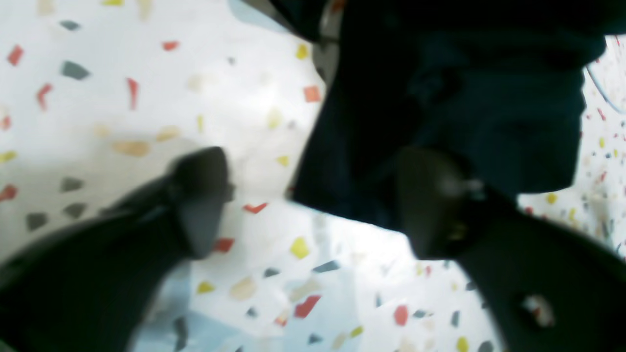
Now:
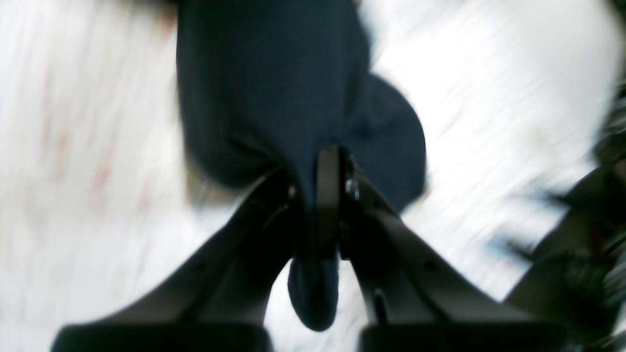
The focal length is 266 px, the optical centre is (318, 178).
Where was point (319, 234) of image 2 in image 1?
moved
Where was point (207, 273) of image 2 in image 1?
on the gripper
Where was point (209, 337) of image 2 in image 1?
on the gripper
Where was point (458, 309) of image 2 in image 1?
on the gripper
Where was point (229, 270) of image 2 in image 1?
on the gripper
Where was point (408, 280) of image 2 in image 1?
on the gripper
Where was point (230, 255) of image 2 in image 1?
on the gripper
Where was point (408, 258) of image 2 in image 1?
on the gripper
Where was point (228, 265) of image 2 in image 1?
on the gripper
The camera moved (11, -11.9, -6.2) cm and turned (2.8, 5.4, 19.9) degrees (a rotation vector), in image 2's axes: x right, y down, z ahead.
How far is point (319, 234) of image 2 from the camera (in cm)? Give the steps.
In image 1: it moved, so can't triangulate
Depth ≈ 9.3 cm
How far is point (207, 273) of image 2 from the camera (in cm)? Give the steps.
In image 1: it moves with the camera, so can't triangulate
Depth ≈ 5.9 cm
